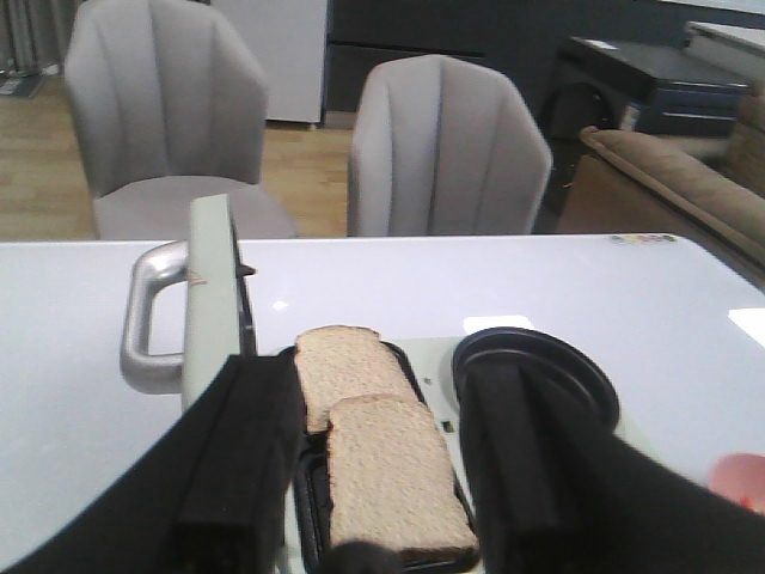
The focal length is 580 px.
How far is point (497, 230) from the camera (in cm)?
143.9
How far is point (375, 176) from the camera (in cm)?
131.7
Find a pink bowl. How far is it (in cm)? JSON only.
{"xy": [736, 477], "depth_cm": 56.1}
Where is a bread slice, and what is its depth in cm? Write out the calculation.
Location: (391, 475)
Edge pixels: (331, 479), (454, 475)
Size in pixels = sqrt((454 - 331)^2 + (479 - 475)^2) = 123 px
Real size: about 9.8 cm
Depth = focal length * real size / size in pixels = 580 * 9.8 / 123 = 46.2 cm
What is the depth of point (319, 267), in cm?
83.1
